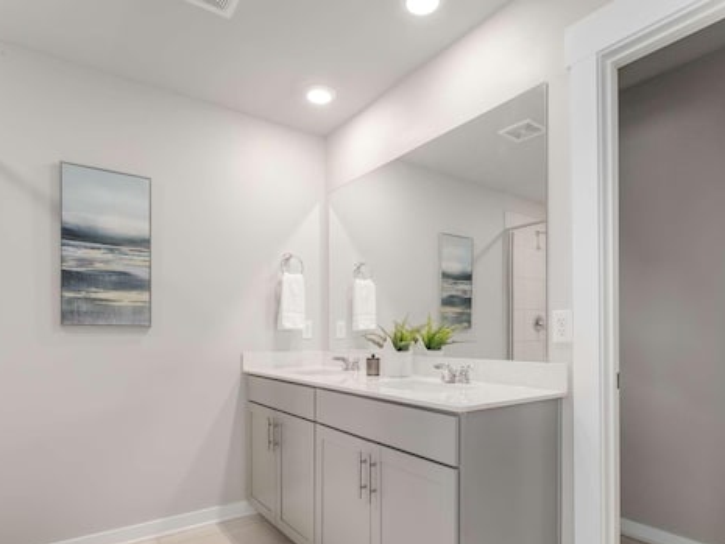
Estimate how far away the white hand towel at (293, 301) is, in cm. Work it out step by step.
Endpoints: (291, 272), (291, 331)
Physical size ≈ 36.6 cm
Size in pixels = 331 − 272 = 59 px
Focal length ≈ 460 px
Depth = focal length × physical size ÷ size in pixels = 460 × 36.6 ÷ 59 = 285.4 cm
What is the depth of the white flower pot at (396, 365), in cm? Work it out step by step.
Endpoints: (380, 363), (412, 363)
Physical size ≈ 15.8 cm
Size in pixels = 412 − 380 = 32 px
Depth = focal length × physical size ÷ size in pixels = 460 × 15.8 ÷ 32 = 227.1 cm
